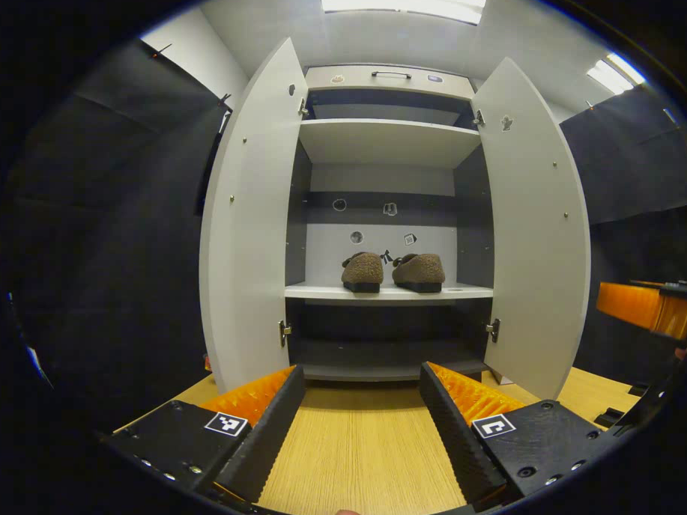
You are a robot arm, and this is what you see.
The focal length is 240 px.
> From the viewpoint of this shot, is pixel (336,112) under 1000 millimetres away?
yes
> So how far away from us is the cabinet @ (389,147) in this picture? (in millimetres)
Roughly 604 millimetres.
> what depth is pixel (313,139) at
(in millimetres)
Roughly 580 millimetres.
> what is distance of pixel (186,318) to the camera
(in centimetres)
The camera is 78.3 centimetres from pixel (186,318).
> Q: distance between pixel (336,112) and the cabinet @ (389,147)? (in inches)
Roughly 9.3 inches.
